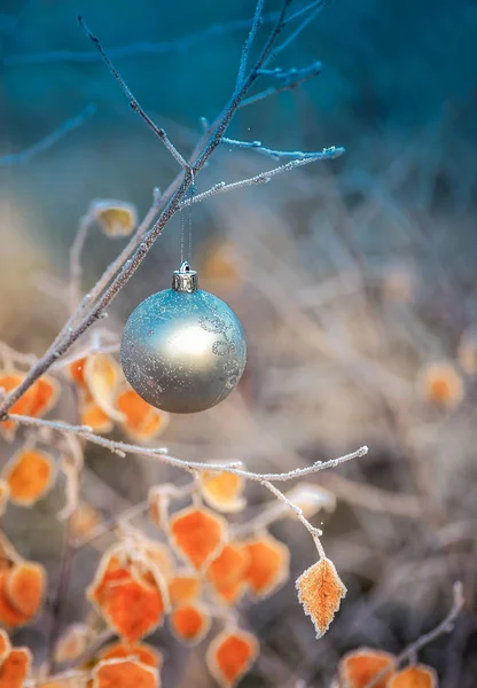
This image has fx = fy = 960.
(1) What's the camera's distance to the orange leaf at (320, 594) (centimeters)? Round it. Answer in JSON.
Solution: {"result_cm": 45}
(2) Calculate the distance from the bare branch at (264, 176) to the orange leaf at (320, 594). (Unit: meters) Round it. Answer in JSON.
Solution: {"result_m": 0.20}
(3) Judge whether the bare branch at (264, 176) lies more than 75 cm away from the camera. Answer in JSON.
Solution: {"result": false}
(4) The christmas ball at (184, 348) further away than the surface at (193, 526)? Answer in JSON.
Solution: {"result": false}
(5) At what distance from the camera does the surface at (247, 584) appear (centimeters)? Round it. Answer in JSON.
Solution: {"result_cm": 65}
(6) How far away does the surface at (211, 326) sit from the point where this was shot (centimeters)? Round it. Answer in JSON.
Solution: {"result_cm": 47}
